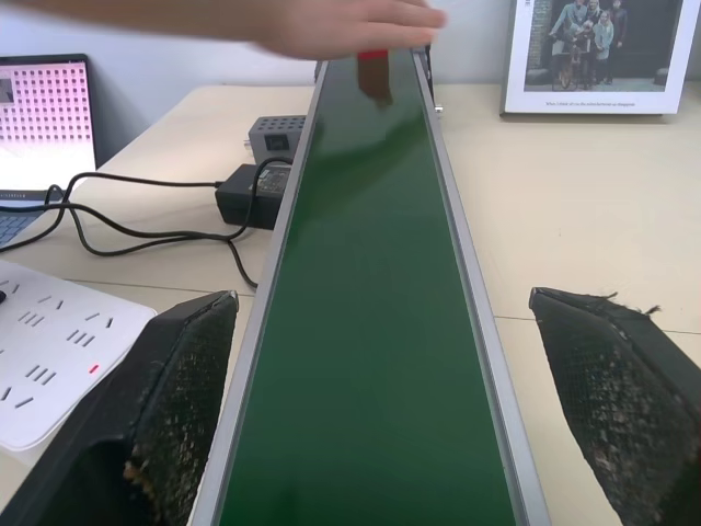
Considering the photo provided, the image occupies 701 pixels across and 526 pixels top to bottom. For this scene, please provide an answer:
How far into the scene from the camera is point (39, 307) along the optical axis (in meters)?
0.276

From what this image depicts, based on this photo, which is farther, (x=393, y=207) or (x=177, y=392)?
(x=393, y=207)

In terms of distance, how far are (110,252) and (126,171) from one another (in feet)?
0.480

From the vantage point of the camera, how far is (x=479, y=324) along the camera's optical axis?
166mm

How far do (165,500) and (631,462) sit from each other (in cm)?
7.3

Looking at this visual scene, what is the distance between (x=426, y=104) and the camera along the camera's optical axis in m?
0.337

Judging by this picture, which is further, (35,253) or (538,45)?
(538,45)

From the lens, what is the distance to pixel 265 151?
1.446 ft

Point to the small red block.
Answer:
(372, 54)

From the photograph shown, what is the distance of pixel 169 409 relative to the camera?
6.5 centimetres

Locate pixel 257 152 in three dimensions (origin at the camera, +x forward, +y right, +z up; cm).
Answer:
(44.5, -9.4, 11.4)

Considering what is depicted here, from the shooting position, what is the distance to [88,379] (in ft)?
0.736

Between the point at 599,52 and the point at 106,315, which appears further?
the point at 599,52

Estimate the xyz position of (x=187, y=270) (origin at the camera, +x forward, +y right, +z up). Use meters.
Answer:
(0.330, -0.123, -0.005)

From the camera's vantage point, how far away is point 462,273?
188 millimetres

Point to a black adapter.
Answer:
(254,197)

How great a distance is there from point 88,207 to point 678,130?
1.906 feet

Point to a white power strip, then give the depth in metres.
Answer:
(55, 351), 0.244 metres

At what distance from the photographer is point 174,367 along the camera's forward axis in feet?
0.220

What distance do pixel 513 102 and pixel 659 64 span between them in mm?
145
